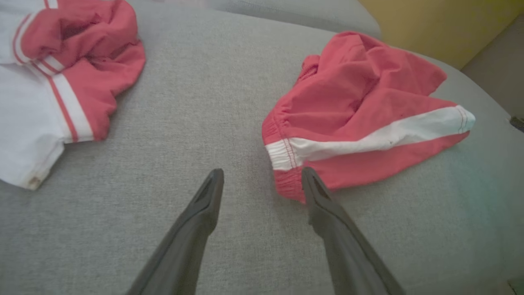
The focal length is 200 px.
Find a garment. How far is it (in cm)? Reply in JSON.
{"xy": [357, 125], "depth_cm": 18.2}
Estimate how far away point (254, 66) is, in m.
0.257
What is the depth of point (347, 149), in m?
0.162
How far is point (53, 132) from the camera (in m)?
0.138
